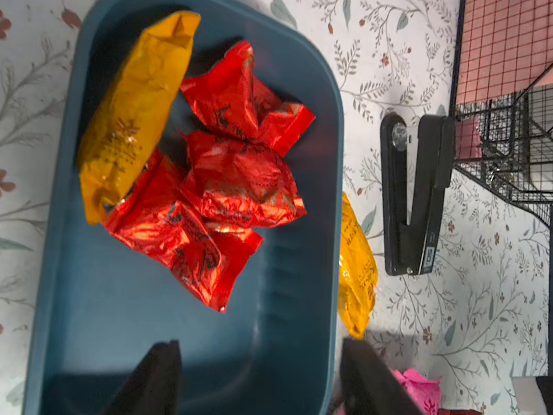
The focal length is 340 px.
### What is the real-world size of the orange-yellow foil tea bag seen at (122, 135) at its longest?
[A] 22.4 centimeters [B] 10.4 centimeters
B

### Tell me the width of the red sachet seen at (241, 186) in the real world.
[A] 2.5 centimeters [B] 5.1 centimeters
B

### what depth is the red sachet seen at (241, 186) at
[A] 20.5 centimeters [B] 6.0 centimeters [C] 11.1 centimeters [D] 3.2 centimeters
A

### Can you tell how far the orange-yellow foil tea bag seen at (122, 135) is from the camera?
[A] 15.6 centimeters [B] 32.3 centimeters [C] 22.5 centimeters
A

